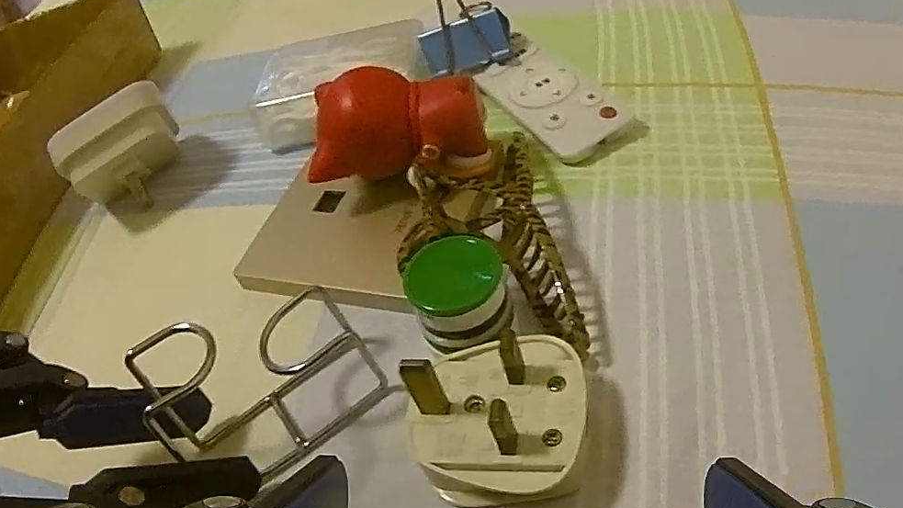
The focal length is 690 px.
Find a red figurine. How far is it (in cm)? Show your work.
Location: (381, 121)
Edge pixels: (317, 125), (482, 117)
Size in the image = √((482 - 317)² + (125 - 117)²) = 165 px
Actual size ≈ 6.4 cm
Distance = focal length · actual size / size in the image = 690 · 6.4 / 165 = 26.8 cm
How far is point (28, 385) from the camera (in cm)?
15.9
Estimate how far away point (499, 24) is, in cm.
29.6
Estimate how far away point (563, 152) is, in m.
0.27
